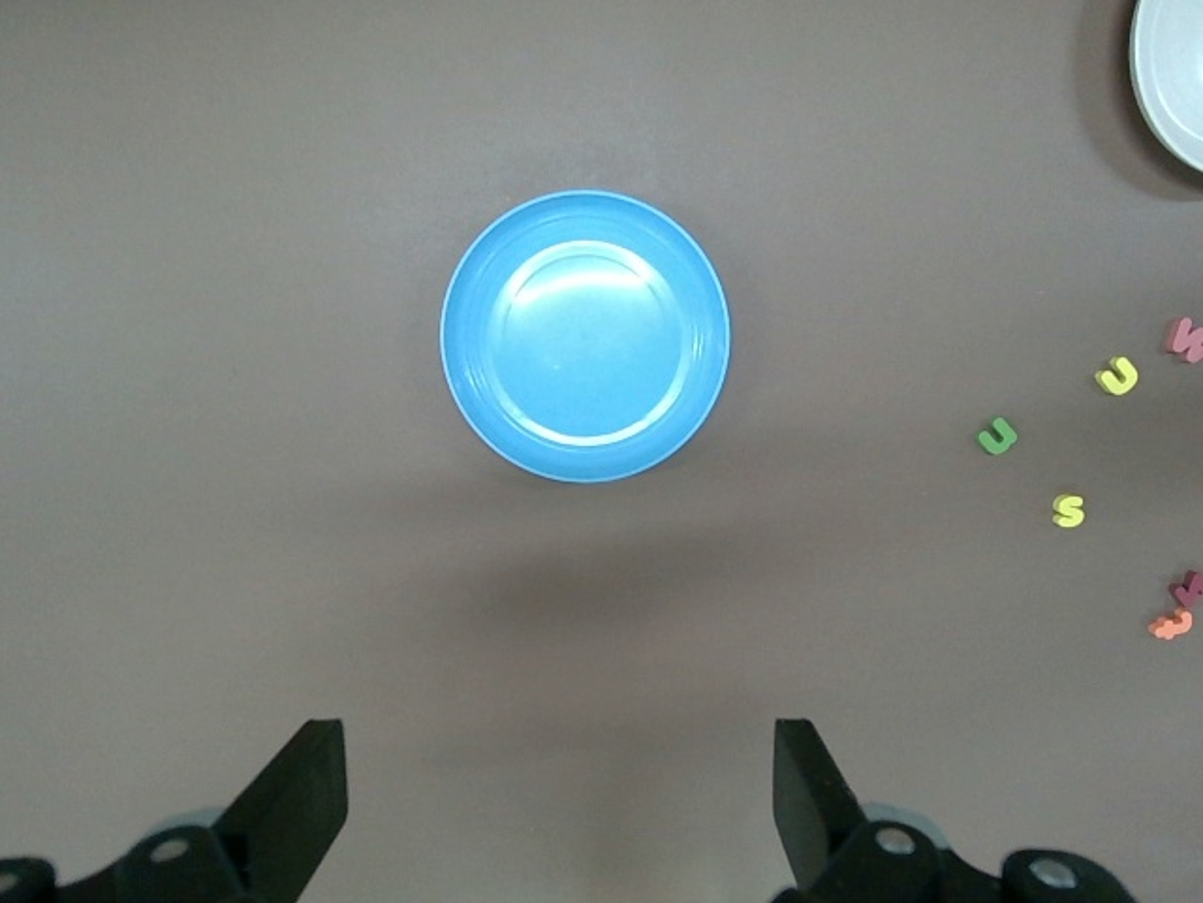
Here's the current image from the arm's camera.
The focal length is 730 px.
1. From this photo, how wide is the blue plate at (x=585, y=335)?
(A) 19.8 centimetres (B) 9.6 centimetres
A
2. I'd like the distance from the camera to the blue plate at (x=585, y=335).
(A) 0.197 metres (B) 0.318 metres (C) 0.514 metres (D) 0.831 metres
C
